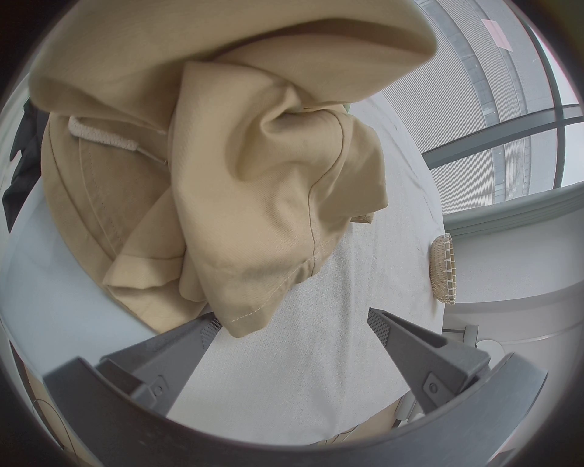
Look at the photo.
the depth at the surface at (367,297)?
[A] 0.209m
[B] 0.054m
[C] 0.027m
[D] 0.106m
A
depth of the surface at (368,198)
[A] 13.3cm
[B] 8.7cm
A
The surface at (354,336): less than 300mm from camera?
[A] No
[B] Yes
B
